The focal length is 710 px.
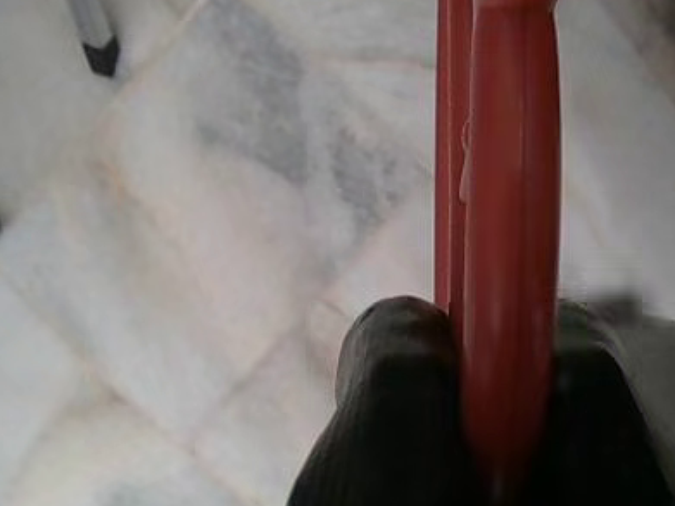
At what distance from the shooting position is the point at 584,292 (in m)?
0.602

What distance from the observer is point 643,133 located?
59.1 centimetres

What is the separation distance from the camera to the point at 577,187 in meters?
0.603

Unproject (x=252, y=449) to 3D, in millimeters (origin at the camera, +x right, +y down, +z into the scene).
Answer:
(-79, 187, 671)

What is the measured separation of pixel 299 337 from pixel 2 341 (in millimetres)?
296

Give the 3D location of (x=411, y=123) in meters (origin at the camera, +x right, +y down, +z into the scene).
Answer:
(0.068, -0.117, 0.633)

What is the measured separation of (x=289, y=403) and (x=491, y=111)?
0.623 m

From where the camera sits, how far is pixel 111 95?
692 millimetres

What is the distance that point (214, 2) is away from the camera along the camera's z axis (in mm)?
670

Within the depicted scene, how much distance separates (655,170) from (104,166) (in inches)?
20.08

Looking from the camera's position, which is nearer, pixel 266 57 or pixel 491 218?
pixel 491 218

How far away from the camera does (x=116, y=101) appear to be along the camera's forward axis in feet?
2.268

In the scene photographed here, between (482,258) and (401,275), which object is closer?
(482,258)

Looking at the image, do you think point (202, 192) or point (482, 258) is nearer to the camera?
point (482, 258)

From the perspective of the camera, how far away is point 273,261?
2.175 feet

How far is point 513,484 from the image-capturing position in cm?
6.2

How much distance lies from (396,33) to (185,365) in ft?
1.202

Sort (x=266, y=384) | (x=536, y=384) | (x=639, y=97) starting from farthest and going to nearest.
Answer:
(x=266, y=384) → (x=639, y=97) → (x=536, y=384)

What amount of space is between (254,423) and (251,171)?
237 millimetres

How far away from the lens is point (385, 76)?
63.8 centimetres

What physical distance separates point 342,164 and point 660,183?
28.6 centimetres

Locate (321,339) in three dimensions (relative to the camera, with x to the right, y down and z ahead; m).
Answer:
(-0.013, 0.081, 0.655)

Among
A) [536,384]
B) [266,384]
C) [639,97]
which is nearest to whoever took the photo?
[536,384]
